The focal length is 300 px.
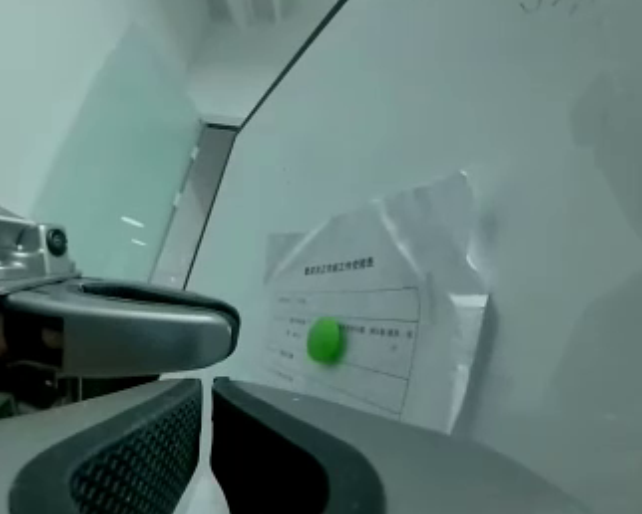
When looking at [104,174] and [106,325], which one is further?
[104,174]

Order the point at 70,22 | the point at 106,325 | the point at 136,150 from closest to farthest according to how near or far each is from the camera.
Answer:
1. the point at 106,325
2. the point at 70,22
3. the point at 136,150

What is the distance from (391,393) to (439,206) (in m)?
0.095

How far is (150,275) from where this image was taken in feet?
5.366

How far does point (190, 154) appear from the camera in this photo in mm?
1829

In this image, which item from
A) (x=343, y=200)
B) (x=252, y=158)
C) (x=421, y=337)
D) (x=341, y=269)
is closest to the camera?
(x=421, y=337)

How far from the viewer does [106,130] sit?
1131 mm

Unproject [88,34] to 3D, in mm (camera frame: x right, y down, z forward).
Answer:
(-1044, -1102, 926)

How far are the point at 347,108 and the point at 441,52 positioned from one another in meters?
0.110

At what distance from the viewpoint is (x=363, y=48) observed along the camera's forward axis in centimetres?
28.5

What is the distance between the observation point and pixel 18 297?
0.264ft

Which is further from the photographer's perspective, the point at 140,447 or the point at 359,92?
the point at 359,92

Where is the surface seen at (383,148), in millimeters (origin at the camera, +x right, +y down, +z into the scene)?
(48, -76, 217)

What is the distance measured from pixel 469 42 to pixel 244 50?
2554 mm

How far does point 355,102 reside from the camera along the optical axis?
0.885 ft

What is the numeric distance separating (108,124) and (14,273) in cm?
151.2

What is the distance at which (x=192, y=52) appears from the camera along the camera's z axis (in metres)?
1.953

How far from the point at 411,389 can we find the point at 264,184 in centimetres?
35.3

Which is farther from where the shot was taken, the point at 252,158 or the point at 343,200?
the point at 252,158

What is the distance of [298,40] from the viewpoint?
7.036 ft

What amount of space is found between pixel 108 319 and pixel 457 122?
20.0 centimetres

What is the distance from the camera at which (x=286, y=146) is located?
15.55 inches

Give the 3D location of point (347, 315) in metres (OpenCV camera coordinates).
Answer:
(0.017, 0.036, 0.194)
